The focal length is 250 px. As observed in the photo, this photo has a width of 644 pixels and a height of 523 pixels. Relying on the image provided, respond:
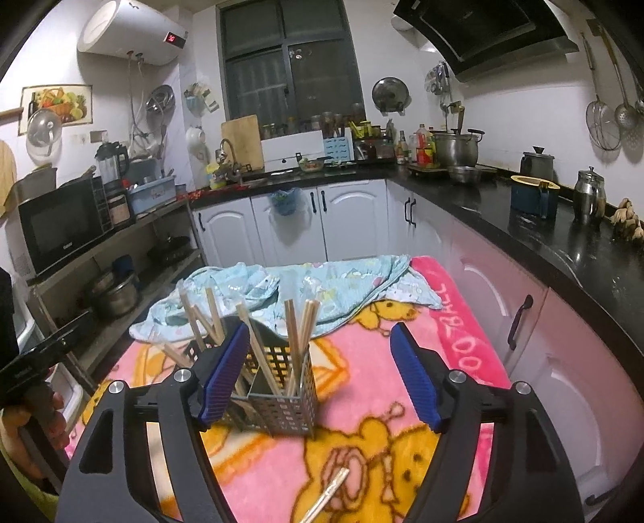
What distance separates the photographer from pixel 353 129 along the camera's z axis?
165.8 centimetres

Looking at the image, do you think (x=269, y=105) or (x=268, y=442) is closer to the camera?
(x=268, y=442)

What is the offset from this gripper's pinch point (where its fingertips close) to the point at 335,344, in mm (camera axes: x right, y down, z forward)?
(27, 111, 307)

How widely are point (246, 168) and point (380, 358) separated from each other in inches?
72.78

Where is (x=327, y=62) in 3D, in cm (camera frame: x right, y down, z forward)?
(5.9, -167.9, 155.5)

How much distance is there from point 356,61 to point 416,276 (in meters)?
1.87

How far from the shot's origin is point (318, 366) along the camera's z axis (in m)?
0.40

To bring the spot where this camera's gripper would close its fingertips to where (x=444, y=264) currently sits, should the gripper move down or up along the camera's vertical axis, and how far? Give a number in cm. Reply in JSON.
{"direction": "up", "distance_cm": 3.6}

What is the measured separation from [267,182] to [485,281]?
139.8 cm

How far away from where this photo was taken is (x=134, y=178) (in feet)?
3.55

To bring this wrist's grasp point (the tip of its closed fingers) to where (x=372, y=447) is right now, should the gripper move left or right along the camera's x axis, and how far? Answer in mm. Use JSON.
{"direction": "right", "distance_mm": 66}

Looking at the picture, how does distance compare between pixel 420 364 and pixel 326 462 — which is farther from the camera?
pixel 326 462

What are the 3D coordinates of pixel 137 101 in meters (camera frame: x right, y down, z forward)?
(-1.323, -1.183, 1.122)

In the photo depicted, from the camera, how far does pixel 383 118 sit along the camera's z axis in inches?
64.91

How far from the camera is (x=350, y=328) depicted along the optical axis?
470 mm

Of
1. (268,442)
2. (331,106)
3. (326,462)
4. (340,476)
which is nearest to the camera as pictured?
(340,476)

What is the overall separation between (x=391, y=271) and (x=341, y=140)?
4.909ft

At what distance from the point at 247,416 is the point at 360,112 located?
6.610 ft

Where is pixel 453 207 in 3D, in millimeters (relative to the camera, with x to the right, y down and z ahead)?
(348, -148, 567)

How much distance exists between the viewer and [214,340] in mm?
287

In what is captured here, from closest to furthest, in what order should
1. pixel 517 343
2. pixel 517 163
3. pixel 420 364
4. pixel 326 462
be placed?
pixel 420 364 < pixel 326 462 < pixel 517 343 < pixel 517 163

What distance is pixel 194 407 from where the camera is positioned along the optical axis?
6.3 centimetres

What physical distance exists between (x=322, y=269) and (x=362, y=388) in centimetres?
39.5

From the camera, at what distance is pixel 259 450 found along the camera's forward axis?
258 millimetres

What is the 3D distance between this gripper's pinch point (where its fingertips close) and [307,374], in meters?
0.17

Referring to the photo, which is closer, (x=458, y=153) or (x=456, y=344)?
(x=456, y=344)

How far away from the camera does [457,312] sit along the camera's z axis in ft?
1.47
